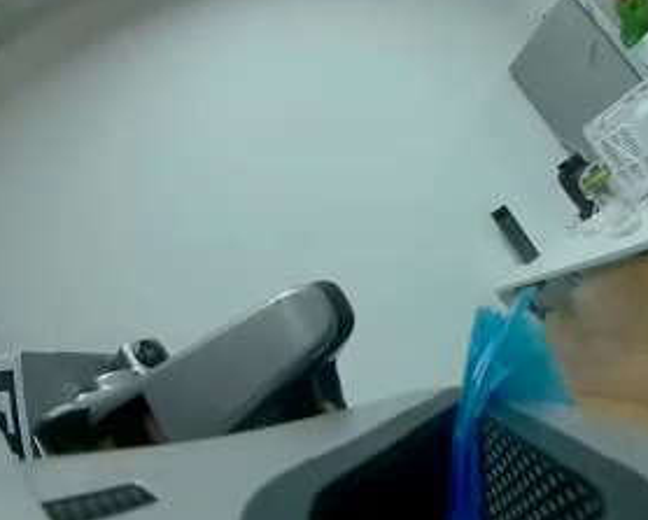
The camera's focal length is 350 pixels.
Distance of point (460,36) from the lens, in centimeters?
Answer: Roughly 131.1 centimeters
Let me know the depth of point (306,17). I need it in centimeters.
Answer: Roughly 132.1 centimeters
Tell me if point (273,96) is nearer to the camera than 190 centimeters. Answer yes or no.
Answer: Yes
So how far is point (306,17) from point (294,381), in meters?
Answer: Roughly 1.585 meters
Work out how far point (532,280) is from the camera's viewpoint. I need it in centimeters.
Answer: Roughly 88.0 centimeters
